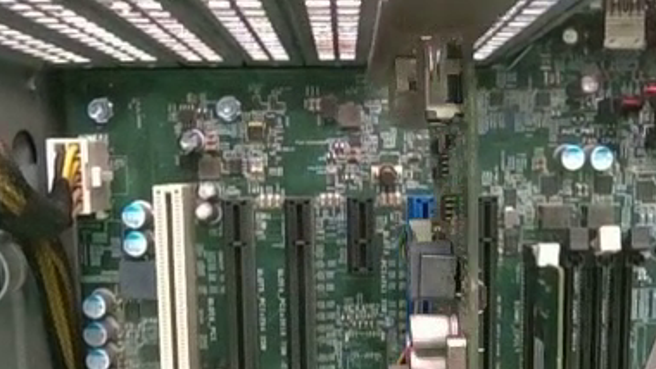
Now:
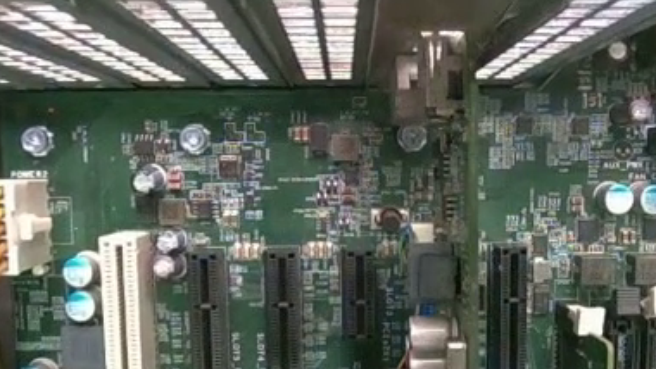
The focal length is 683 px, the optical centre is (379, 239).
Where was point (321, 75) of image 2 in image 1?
[332, 55]
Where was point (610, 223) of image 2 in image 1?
[567, 179]
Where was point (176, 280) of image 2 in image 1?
[212, 224]
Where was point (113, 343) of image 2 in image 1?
[162, 273]
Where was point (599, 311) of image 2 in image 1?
[555, 246]
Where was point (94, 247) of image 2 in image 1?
[146, 196]
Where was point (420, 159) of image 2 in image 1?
[411, 126]
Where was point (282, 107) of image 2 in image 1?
[299, 83]
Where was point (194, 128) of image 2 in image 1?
[227, 100]
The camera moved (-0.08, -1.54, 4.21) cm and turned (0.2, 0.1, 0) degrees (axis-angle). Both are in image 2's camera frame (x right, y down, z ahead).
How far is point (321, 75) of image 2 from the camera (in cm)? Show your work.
In image 1: (332, 55)
Lens distortion: small
Without the rotation = (332, 55) rotated by (-0.2, -0.1, 0) degrees = (331, 58)
Disparity in y = 58 − 75 = -17 px
Pixels from centre = 58 − 239 = -181 px
Depth = (focal length × move down − pixels from centre × move ahead) ÷ disparity = (683 × (-1.54) − (-181) × 4.21) ÷ (-17) = (-1051.82 − (-762.01)) ÷ (-17) = -289.81 ÷ (-17) = 17.0 cm
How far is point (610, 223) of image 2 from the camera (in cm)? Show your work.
In image 1: (567, 179)
Lens distortion: small
Without the rotation = (567, 179) rotated by (-0.2, -0.1, 0) degrees = (566, 181)
Disparity in x = 566 − 610 = -44 px
Pixels from centre = 566 − 379 = 187 px
Depth = (focal length × move right − pixels from centre × move ahead) ÷ disparity = (683 × (-0.08) − 187 × 4.21) ÷ (-44) = (-54.64 − 787.27) ÷ (-44) = -841.91 ÷ (-44) = 19.1 cm
